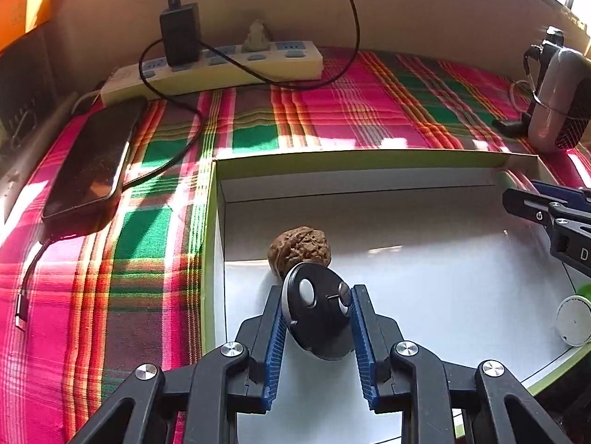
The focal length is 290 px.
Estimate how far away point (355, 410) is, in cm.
10.5
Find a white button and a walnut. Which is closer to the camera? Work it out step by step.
White button: at (305, 287), depth ≈ 10.7 cm
Walnut: at (302, 243), depth ≈ 12.9 cm
Depths: 10.7 < 12.9
Closer to the camera: white button
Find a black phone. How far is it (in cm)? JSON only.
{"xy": [83, 199], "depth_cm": 14.9}
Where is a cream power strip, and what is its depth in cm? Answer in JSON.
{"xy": [289, 60], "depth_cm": 26.4}
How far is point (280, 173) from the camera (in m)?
0.158
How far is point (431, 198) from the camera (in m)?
0.183
